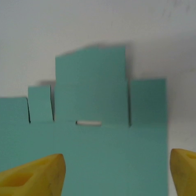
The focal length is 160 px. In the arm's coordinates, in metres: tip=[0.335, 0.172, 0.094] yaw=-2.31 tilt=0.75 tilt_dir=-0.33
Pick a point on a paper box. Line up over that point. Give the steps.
Paper box: at (103, 134)
Going straight down, the gripper lands at: (141, 147)
Offset right in the picture ~ -0.043 m
Offset up in the picture ~ 0.013 m
Picture right, in the arm's axes = (cos(yaw), sin(yaw)) = (cos(-2.31), sin(-2.31)) = (-0.674, -0.739)
Picture up, in the arm's axes = (-sin(yaw), cos(yaw)) = (0.739, -0.674)
Move = offset right * picture right + offset up * picture up = -0.043 * (-0.674, -0.739) + 0.013 * (0.739, -0.674) = (0.039, 0.023) m
Goal = tip + move = (0.335, 0.172) + (0.039, 0.023) = (0.374, 0.195) m
Distance to move = sqrt(0.039**2 + 0.023**2) = 0.045 m
Lined up already (within 0.02 m)? 0.045 >= 0.02, so no
